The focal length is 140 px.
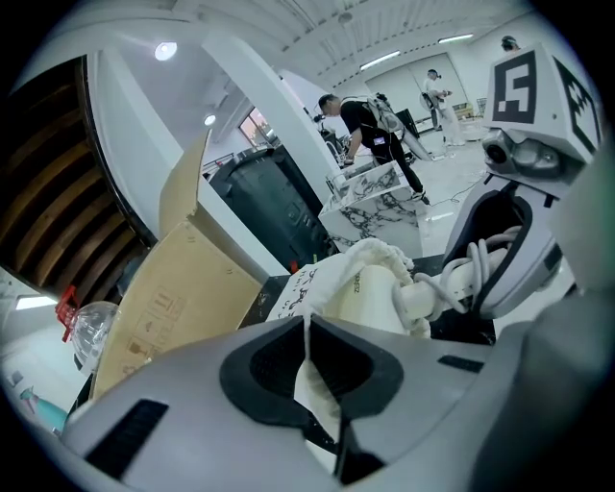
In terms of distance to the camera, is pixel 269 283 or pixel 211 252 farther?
pixel 269 283

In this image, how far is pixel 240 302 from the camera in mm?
363

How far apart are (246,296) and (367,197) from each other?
61.0cm

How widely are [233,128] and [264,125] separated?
1.380 m

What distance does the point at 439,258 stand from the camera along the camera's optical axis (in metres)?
0.184

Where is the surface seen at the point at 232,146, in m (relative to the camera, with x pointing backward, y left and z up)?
(-4.957, 3.087, 4.140)

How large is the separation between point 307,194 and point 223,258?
1.100 meters

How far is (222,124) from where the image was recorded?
14.356 feet

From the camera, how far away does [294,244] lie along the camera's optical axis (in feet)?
3.107

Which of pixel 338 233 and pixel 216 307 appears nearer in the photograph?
pixel 216 307

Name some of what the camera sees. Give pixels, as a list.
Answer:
- handle [422,296]

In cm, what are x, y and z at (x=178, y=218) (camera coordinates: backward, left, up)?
(-33.6, 37.1, 7.9)

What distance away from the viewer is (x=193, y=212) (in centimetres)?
28.1

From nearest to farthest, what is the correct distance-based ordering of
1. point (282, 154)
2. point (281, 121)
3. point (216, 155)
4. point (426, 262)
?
1. point (426, 262)
2. point (281, 121)
3. point (282, 154)
4. point (216, 155)

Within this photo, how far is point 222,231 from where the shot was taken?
0.592 m

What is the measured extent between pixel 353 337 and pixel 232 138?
7.295 metres

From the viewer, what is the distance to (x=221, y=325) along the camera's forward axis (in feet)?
1.012

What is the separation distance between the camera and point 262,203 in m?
0.824
